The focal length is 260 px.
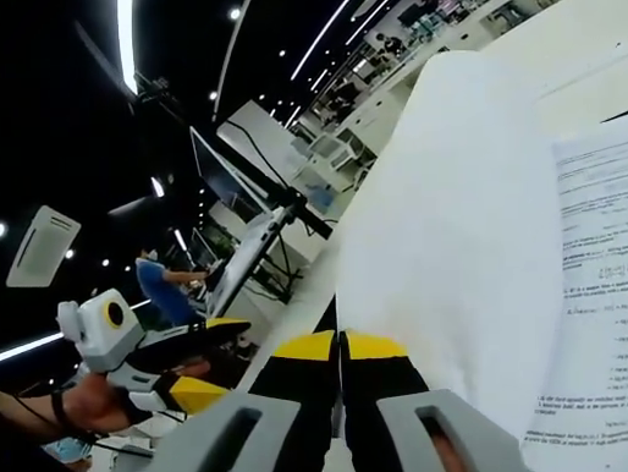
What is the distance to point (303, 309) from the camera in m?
0.45

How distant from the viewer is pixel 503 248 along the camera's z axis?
16.5 cm

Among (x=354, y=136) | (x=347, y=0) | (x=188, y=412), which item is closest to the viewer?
(x=188, y=412)

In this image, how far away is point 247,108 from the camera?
4543 millimetres

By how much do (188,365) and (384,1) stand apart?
6.47m

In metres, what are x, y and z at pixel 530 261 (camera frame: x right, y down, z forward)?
(0.154, 0.021, 0.137)

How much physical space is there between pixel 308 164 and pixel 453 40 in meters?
2.59

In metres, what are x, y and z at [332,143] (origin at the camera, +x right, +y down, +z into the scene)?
(0.228, -1.150, 3.076)

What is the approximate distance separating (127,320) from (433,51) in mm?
2606

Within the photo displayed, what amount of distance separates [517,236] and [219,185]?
0.62 m

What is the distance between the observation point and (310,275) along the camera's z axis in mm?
530

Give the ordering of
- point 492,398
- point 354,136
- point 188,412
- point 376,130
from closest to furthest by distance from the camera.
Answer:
point 492,398 → point 188,412 → point 376,130 → point 354,136

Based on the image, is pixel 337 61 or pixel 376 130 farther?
pixel 337 61

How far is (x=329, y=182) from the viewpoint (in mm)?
3598

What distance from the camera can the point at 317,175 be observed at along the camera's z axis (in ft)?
13.53

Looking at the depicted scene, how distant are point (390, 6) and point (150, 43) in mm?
4897

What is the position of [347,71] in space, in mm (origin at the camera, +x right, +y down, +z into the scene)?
(682, -3585, 4795)

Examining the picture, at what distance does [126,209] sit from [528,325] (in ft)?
5.98

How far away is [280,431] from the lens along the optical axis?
0.159 ft

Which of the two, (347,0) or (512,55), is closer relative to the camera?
(512,55)

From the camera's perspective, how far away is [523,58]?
0.984 ft

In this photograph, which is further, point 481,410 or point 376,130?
point 376,130

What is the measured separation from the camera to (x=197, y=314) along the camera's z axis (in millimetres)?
1948
